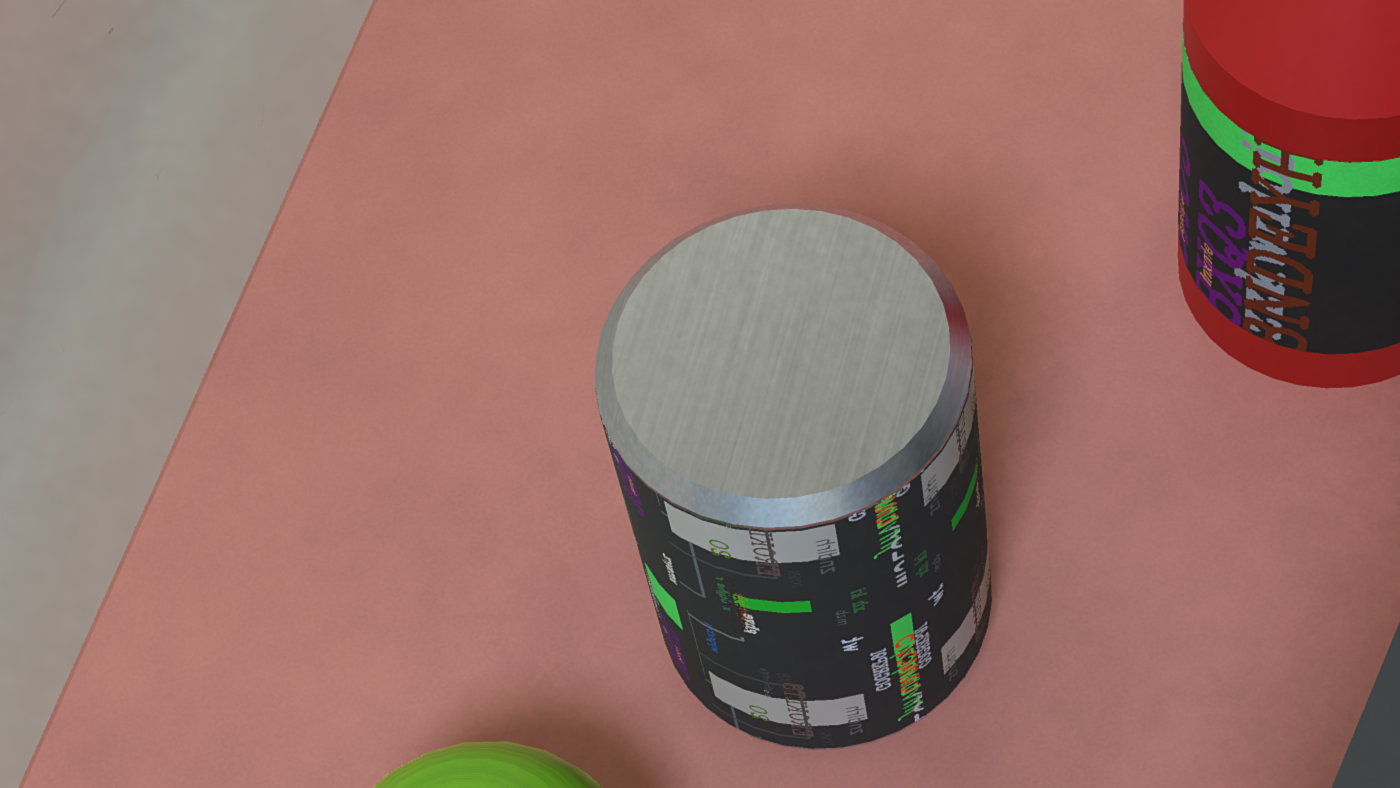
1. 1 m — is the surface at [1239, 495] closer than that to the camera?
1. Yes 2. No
1
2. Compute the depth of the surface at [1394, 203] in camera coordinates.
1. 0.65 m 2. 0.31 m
1
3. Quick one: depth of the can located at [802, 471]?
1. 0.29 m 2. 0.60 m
2
